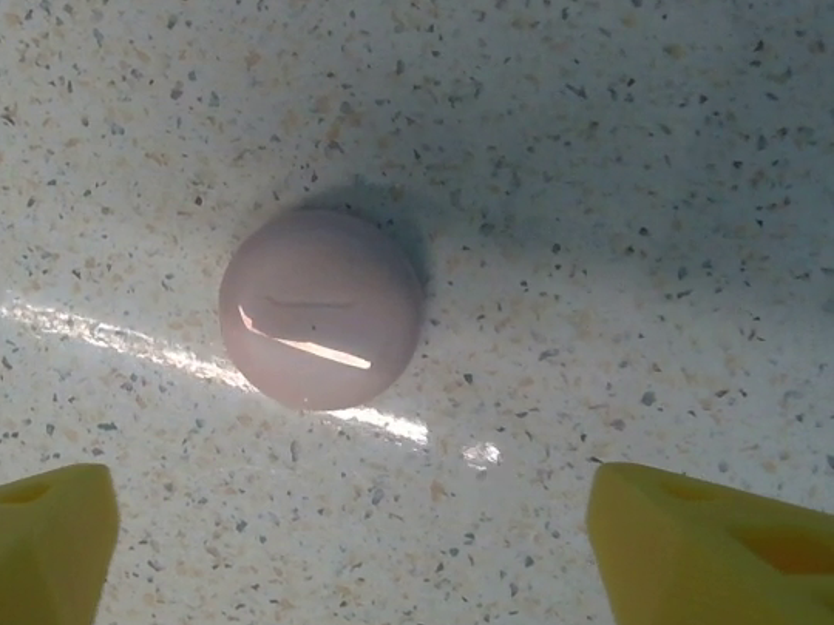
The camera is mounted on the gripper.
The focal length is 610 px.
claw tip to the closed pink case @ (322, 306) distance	5.2 cm.
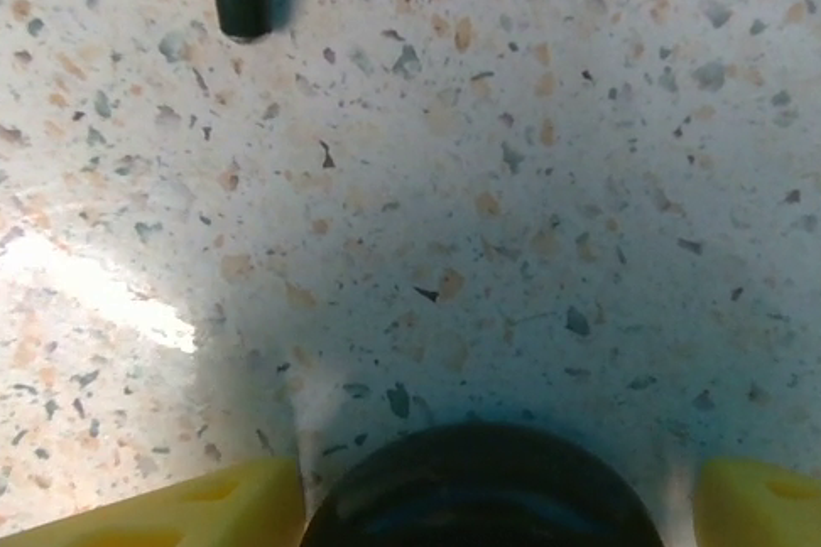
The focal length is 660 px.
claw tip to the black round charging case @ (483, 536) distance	1.8 cm.
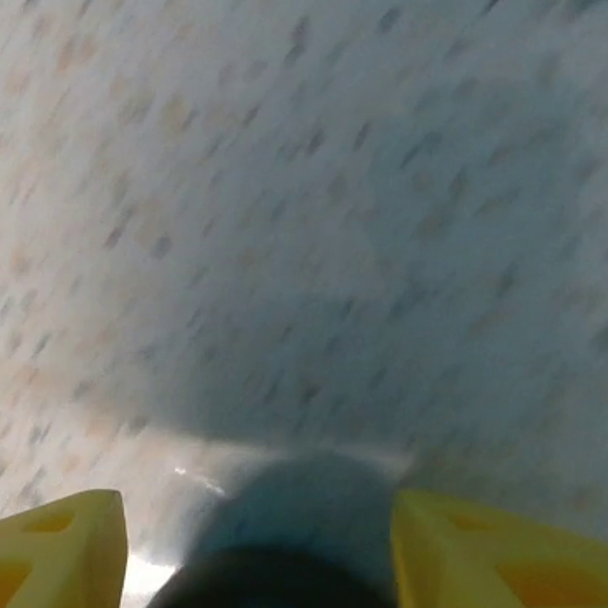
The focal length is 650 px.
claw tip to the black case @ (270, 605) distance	1.3 cm.
